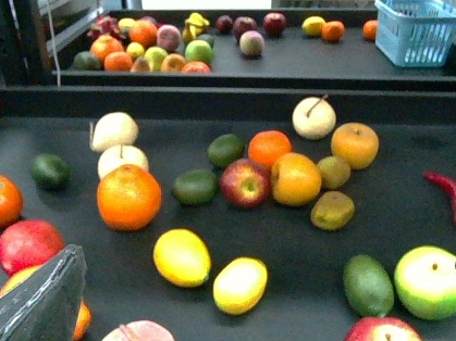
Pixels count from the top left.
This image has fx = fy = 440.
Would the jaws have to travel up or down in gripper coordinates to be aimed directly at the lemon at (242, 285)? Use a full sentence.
To aim directly at the lemon at (242, 285), the end effector must shift, in its own frame, down.

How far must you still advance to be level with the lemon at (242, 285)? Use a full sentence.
Ignoring sideways offset, the lemon at (242, 285) is ahead of the fingertips along the gripper's axis by 0.298 meters.

